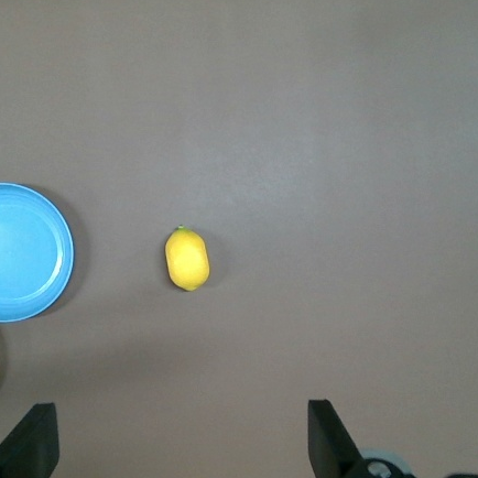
**Question:** What is the separation between the fingertips and the lemon at x=186, y=260?
**Answer:** Estimated at 424 mm.

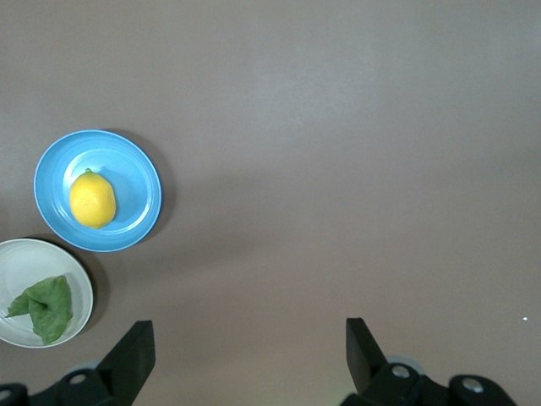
**Question:** What is the separation between the fingertips and the blue plate at x=133, y=172?
**Answer:** Estimated at 442 mm.

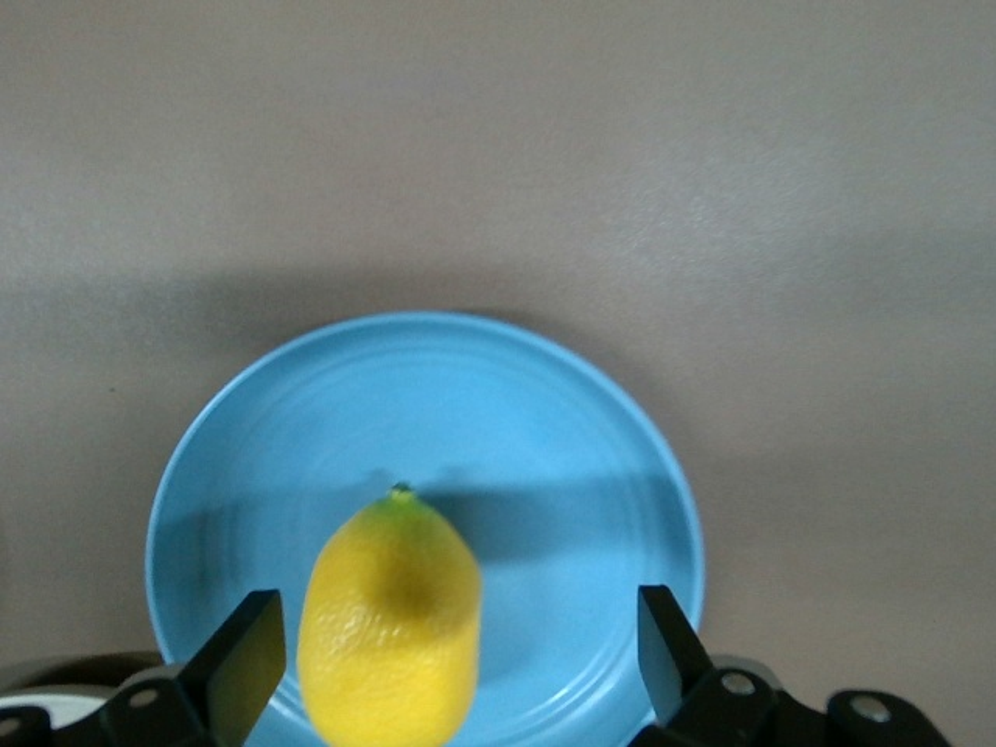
**Question:** What is the separation between the fingertips and the blue plate at x=545, y=452?
**Answer:** Estimated at 73 mm.

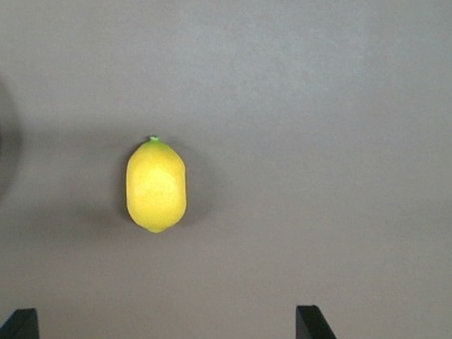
**Question:** What is the separation between the fingertips and the yellow lemon at x=155, y=187?
**Answer:** Estimated at 243 mm.

